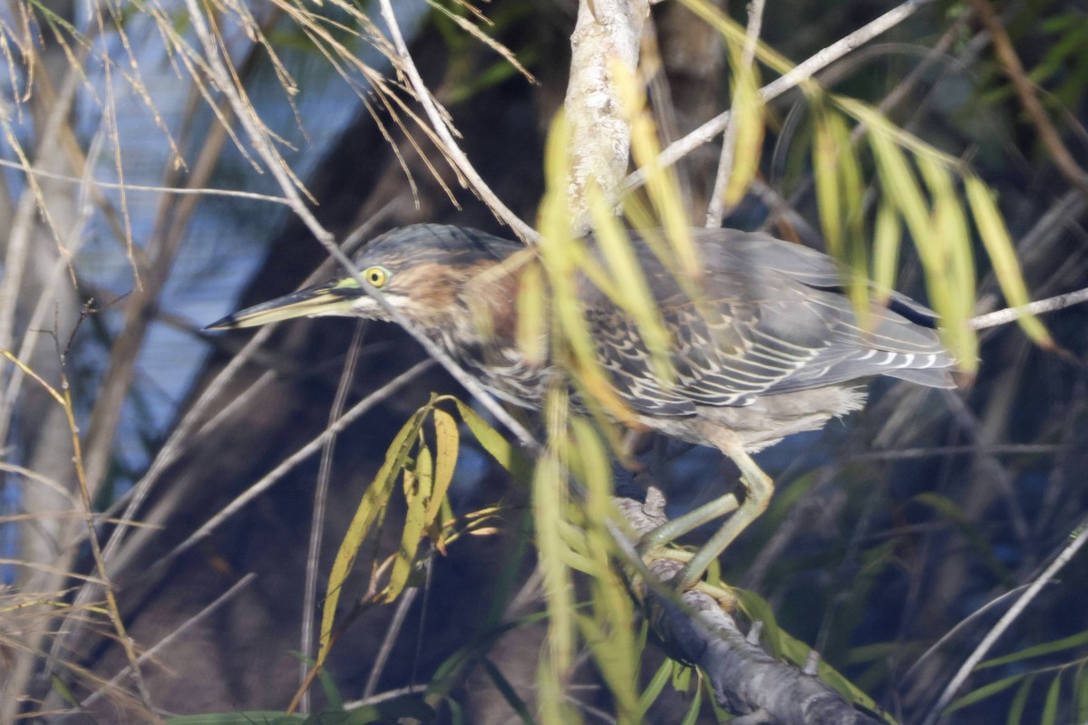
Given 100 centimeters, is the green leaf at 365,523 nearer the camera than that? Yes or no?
Yes
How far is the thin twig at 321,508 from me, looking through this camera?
66.0 centimeters
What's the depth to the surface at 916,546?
83.3 centimeters
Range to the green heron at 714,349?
65.7 centimeters
